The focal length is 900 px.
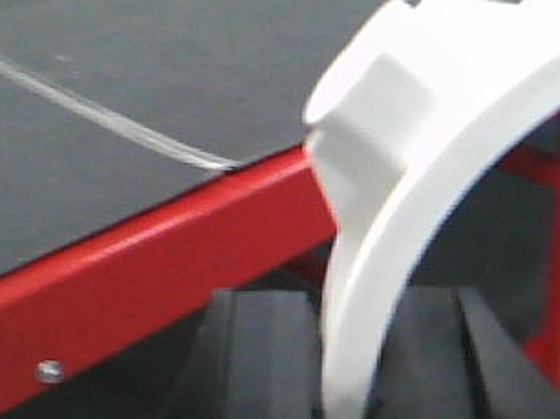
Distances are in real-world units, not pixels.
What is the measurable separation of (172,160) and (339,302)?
81.5 centimetres

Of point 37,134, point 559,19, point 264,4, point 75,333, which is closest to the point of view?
point 559,19

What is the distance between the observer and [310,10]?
1.333m

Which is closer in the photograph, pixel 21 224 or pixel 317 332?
pixel 317 332

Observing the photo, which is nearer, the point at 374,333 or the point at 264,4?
the point at 374,333

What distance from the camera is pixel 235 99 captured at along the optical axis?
3.410ft

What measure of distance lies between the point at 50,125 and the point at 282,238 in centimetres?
29.3

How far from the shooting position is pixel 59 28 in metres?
1.304

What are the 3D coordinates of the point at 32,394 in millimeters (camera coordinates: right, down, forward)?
(-177, 131, 688)

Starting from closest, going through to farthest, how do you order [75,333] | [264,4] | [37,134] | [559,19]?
1. [559,19]
2. [75,333]
3. [37,134]
4. [264,4]

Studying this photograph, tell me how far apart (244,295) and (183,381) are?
0.058 feet

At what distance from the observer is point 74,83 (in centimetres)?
111.1

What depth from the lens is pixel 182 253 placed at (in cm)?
81.7

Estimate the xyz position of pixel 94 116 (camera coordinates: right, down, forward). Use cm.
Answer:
(-20.6, -10.5, 101.7)

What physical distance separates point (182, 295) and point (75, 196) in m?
0.134

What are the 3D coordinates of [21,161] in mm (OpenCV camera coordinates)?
(-256, -49, 921)

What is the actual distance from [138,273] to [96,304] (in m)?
0.044

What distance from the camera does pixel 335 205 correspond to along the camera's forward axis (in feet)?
0.378

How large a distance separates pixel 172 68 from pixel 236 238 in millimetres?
360

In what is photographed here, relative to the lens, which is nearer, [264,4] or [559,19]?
[559,19]

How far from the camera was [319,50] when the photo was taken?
3.856 feet

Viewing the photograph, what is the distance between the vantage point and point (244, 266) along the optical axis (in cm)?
87.7

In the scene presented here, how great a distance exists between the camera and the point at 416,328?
0.349ft
